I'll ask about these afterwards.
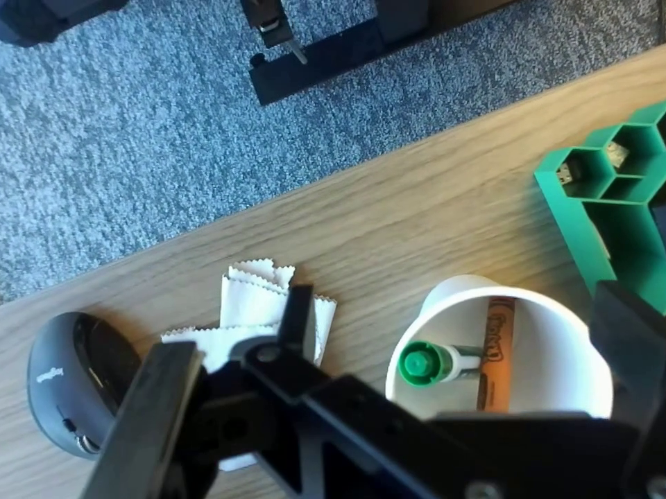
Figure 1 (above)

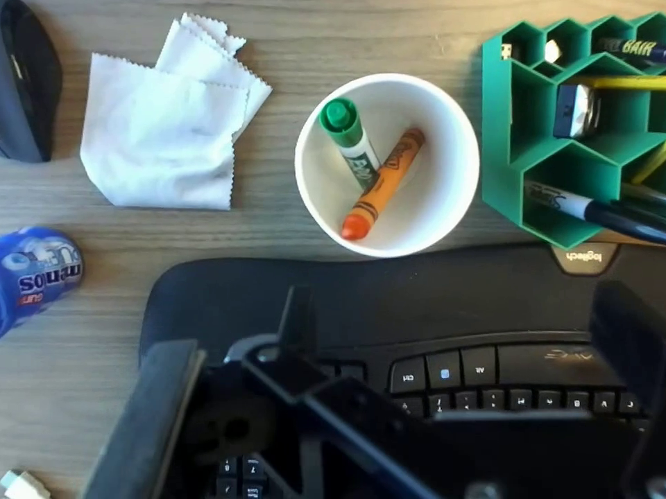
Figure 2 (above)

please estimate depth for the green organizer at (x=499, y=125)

29.8 centimetres

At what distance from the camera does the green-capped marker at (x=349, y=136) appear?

24.0 centimetres

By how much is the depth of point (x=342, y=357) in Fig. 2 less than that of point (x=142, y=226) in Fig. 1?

77.5 centimetres

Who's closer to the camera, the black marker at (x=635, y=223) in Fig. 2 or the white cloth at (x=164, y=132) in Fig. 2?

The black marker

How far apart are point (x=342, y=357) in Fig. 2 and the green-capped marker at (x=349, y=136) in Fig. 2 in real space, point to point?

17.3 centimetres

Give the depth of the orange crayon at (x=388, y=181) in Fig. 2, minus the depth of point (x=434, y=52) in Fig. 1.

-71.8 centimetres

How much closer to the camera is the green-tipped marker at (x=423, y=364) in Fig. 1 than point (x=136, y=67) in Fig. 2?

14.8 centimetres

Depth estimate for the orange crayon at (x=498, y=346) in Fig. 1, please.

25.5 centimetres

